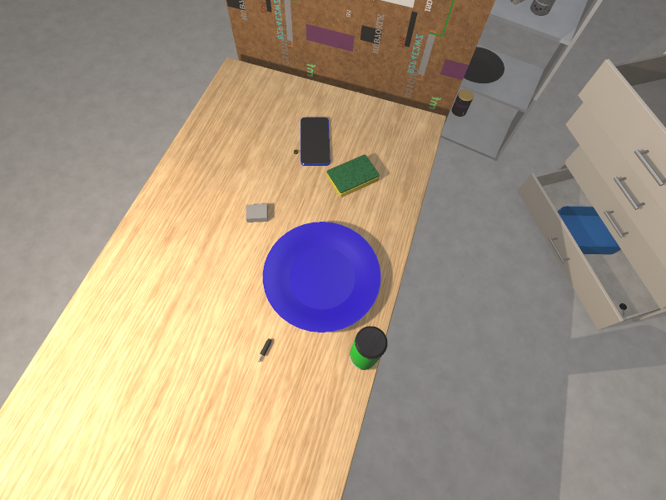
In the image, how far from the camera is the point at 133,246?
83.1cm

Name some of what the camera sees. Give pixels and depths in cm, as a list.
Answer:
- block [256, 212]: 85.3 cm
- sponge [352, 176]: 89.3 cm
- plate [321, 277]: 81.1 cm
- can [368, 347]: 62.4 cm

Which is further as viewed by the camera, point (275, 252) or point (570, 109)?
point (570, 109)

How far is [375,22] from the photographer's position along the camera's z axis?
93.1cm

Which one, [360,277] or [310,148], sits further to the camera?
[310,148]

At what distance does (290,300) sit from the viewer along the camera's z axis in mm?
784

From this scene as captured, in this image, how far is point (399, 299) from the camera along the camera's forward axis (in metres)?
1.540

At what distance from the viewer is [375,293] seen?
30.66 inches

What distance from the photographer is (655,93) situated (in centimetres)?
123.9

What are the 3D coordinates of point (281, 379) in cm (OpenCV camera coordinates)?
(-9.5, 24.1, 72.8)

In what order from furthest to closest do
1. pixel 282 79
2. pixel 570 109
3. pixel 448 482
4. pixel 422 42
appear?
pixel 570 109 > pixel 448 482 > pixel 282 79 > pixel 422 42

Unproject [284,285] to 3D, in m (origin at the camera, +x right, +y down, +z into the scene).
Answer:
(-0.099, 0.072, 0.797)

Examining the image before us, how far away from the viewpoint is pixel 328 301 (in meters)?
0.790

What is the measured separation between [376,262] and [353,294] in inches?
3.20

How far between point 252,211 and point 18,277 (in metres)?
1.265

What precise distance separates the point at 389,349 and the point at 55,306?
50.23 inches

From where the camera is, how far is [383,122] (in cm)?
99.6

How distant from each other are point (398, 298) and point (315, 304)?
2.672 feet
